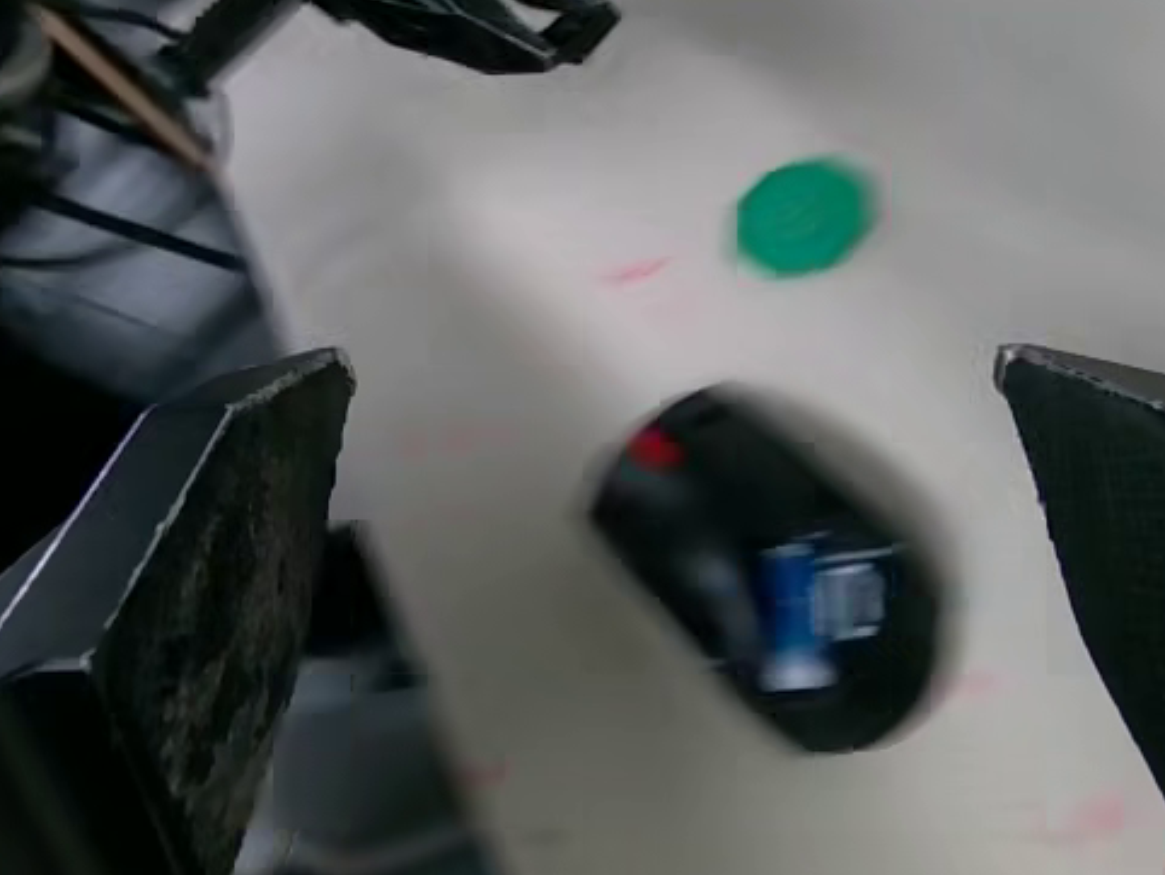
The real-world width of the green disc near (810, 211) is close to five centimetres.
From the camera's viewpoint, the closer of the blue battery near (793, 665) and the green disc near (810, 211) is the blue battery.
